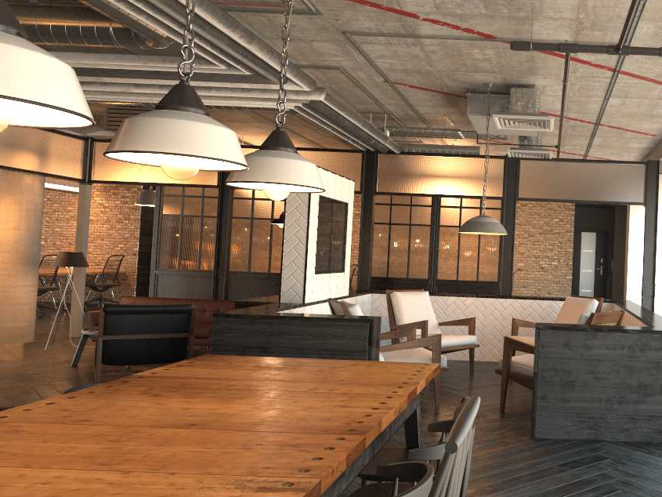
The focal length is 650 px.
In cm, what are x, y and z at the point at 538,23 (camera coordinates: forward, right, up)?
(469, 149, 170)

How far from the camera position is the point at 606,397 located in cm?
444

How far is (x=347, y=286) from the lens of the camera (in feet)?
25.0

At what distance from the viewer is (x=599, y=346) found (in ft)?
14.6

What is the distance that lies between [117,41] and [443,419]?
146 inches

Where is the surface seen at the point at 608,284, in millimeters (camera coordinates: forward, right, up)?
(15074, 6646, -919)

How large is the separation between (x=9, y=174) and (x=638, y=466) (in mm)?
8605

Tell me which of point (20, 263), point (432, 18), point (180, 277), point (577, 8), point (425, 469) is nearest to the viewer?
point (425, 469)

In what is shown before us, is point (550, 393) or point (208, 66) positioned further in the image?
point (208, 66)

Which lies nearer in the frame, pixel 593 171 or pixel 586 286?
pixel 593 171

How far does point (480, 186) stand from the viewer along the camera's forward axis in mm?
8896

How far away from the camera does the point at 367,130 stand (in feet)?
25.3

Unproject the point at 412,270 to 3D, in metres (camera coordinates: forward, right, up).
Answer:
(10.24, 1.22, -0.35)

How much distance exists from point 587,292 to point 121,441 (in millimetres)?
14723

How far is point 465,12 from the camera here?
4705mm

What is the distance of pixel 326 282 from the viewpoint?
6.94m

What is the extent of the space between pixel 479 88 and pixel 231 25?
3.05 m

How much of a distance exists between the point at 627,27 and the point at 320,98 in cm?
326

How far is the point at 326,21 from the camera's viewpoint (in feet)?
17.6

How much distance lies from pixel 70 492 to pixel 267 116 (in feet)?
27.2

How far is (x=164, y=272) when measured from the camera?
11.4 m

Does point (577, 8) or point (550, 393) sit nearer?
point (577, 8)

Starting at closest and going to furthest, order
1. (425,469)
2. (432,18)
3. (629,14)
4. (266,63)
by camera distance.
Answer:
(425,469), (629,14), (432,18), (266,63)
